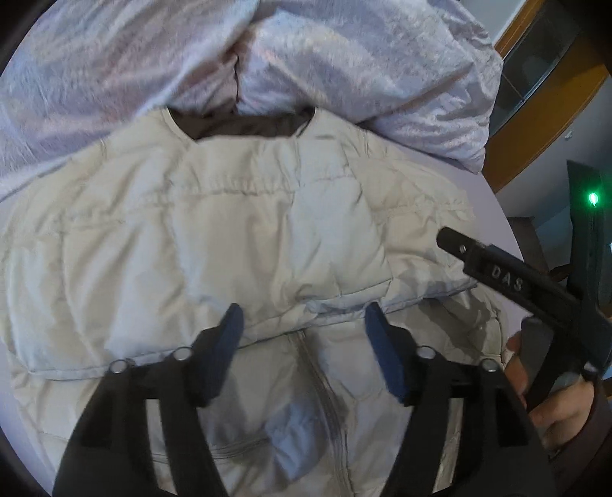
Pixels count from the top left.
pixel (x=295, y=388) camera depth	12.7cm
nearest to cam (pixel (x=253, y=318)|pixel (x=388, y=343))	Pixel (x=388, y=343)
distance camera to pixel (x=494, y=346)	20.8cm
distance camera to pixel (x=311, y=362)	14.1cm
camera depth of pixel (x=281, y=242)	15.2cm
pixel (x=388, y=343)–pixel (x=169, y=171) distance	16.5cm
